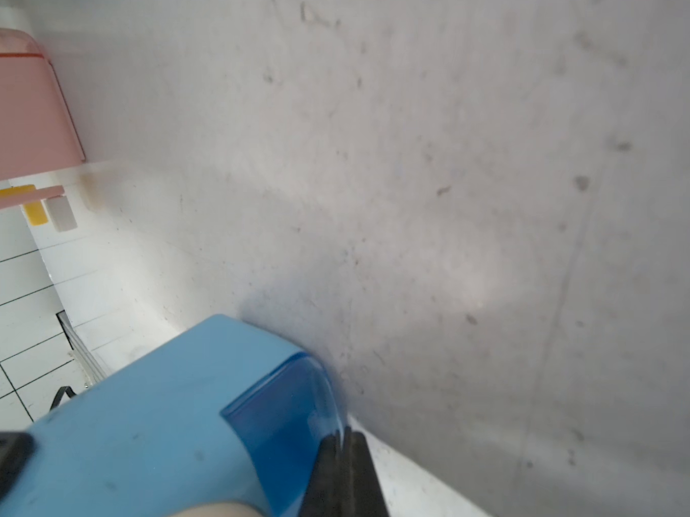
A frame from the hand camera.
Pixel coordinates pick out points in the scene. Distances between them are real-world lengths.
A straight line from the spot at (387, 348) to the spot at (182, 405) would be 5.5 centimetres long.
Checking the spot at (33, 392) against the spot at (387, 348), the farther from the camera turns out to be the spot at (33, 392).
Measured in 3D, the distance from the spot at (368, 165) to the spot at (372, 166) is 0.1 centimetres.
